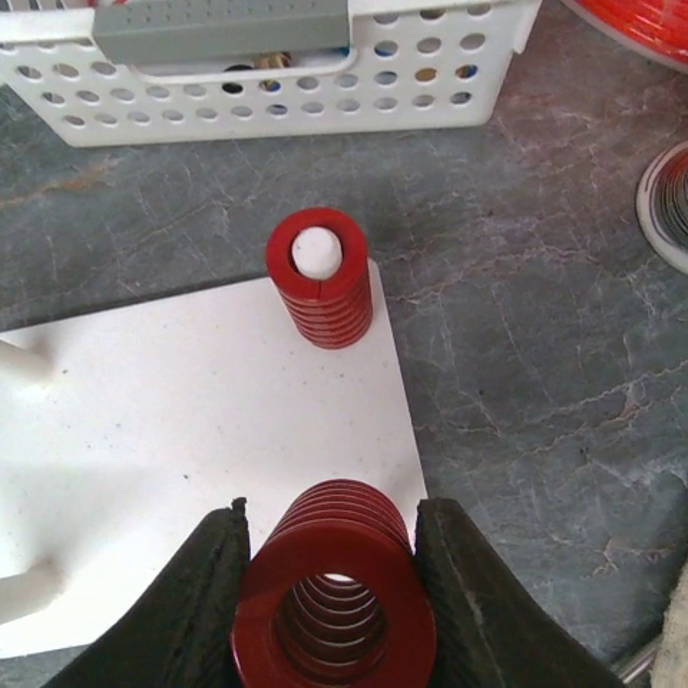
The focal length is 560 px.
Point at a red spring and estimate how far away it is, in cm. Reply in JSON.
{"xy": [330, 308], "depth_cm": 16.5}
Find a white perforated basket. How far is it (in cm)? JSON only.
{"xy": [423, 65], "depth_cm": 19.5}
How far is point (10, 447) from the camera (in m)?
0.208
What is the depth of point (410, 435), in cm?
19.3
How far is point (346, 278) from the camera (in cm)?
15.8
